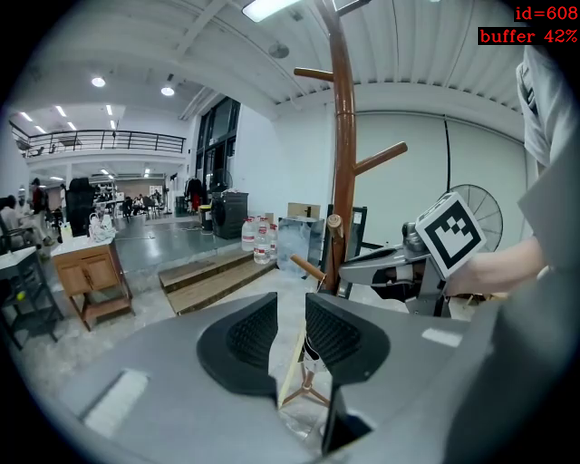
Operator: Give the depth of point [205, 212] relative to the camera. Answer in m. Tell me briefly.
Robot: I'd say 2.64 m.
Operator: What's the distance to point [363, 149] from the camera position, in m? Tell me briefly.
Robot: Roughly 1.73 m from the viewpoint.
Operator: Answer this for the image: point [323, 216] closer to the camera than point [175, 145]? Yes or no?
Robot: Yes
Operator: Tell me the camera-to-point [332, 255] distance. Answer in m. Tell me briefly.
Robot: Close to 0.24 m.
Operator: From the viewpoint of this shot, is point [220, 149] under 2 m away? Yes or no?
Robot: No
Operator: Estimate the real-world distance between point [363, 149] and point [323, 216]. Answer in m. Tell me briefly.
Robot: It comes to 1.18 m.
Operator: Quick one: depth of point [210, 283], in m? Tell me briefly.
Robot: Approximately 1.34 m.
